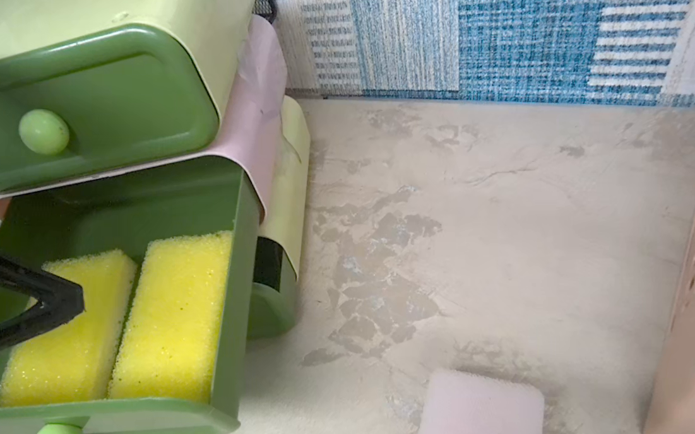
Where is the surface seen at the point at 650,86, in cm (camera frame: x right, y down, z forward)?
(31.7, -12.4, 46.5)

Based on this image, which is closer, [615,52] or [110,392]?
[110,392]

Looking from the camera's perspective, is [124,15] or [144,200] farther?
[144,200]

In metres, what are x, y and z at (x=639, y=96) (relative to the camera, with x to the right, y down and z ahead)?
(0.313, -0.117, 0.474)

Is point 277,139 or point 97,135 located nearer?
point 97,135

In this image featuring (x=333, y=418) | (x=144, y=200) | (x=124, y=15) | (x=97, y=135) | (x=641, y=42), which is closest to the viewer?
(x=124, y=15)

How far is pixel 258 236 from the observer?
1.049 ft

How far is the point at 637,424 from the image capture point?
253mm

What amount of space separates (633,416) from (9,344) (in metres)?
0.351

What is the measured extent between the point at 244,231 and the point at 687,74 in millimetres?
460

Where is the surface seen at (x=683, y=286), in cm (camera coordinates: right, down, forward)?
(23.3, 4.6, 29.3)

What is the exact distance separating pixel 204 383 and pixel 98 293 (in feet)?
0.382

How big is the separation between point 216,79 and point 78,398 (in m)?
0.204

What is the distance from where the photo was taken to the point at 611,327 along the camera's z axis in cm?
29.8

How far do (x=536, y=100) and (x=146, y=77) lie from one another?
1.425 feet

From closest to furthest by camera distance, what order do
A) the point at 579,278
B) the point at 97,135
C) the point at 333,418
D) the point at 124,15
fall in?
the point at 124,15 < the point at 97,135 < the point at 333,418 < the point at 579,278

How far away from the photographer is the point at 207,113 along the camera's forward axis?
26.9 centimetres

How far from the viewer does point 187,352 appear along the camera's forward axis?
0.843ft

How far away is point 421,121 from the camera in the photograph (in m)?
0.512

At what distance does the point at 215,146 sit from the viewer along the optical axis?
28.2 centimetres

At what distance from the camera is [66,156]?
27.9 centimetres

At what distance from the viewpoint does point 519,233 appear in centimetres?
37.3

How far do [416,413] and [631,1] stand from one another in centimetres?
41.0
